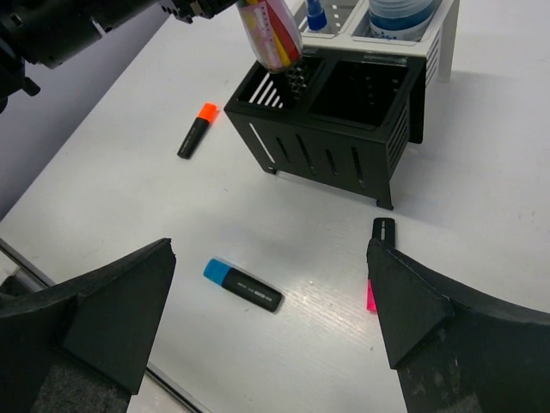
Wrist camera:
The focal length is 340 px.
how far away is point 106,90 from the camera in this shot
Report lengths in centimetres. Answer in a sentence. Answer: Relative to the camera, point 106,90 sits at a depth of 77.4 centimeters.
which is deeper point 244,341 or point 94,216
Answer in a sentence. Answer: When point 244,341 and point 94,216 are compared by camera distance, the farther is point 94,216.
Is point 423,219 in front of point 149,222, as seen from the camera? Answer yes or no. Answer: Yes
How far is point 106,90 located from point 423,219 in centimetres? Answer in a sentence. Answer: Measured in 3D, the distance from point 106,90 to point 423,219 is 74.4 centimeters.
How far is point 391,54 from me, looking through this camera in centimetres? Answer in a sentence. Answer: Relative to the camera, point 391,54 sits at a depth of 33.4 centimeters.
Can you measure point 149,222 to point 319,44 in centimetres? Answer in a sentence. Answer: The direct distance between point 149,222 and point 319,44 works out to 34.4 centimeters.
